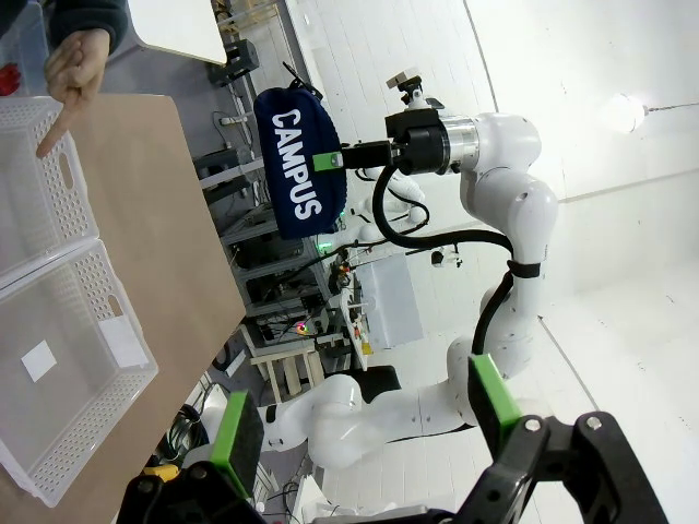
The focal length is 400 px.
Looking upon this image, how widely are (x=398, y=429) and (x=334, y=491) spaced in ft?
8.868

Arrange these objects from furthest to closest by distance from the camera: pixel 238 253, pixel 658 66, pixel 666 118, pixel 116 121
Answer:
pixel 666 118
pixel 658 66
pixel 238 253
pixel 116 121

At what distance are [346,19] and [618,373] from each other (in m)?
4.414

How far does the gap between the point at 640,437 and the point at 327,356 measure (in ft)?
8.582

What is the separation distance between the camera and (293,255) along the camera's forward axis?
2509 mm

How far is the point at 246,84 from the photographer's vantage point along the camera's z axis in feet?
11.811

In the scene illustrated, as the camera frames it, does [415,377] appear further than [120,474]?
Yes

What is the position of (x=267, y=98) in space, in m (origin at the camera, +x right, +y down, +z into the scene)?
(-0.106, -0.216, 0.467)

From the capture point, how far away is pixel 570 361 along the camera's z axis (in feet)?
11.244

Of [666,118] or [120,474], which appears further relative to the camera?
[666,118]

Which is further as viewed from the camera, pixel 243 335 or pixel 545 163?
pixel 545 163

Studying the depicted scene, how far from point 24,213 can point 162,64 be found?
2640 mm

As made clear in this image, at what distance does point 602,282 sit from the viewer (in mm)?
4279

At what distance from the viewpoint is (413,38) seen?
358.7cm

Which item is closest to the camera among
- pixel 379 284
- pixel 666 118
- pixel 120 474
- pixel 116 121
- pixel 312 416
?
pixel 120 474

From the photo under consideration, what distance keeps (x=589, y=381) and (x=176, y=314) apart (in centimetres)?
359.7

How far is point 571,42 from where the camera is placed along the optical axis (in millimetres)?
3271

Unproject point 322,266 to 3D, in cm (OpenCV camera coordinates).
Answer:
(-17.6, -0.9, 249.9)

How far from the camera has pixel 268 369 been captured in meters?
2.956

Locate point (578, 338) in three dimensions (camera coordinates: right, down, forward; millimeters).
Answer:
(2411, 749, 3689)

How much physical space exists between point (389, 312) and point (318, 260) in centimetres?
54.7

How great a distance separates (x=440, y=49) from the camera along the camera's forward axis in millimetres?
3591

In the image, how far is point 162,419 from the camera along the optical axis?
59.8 cm
